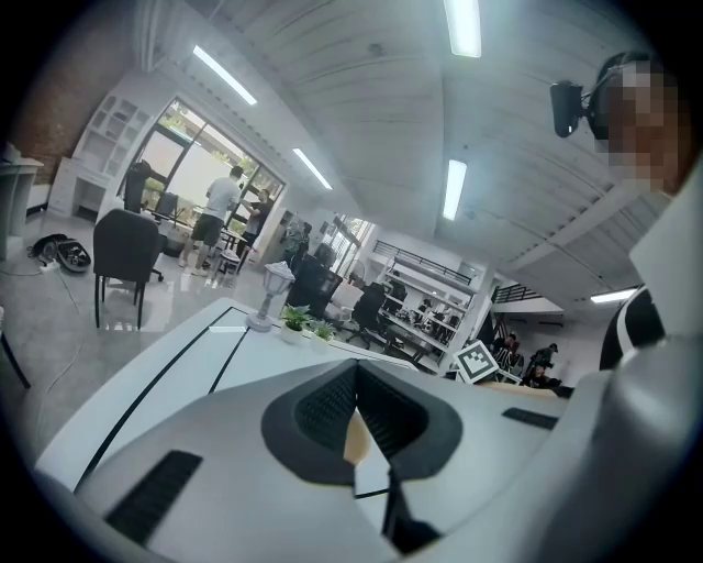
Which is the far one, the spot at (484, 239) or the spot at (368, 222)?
the spot at (368, 222)
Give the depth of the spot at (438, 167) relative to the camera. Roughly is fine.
~1.9 metres
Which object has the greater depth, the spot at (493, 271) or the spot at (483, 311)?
the spot at (483, 311)
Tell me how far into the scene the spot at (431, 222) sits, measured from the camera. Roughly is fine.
~3.3 metres
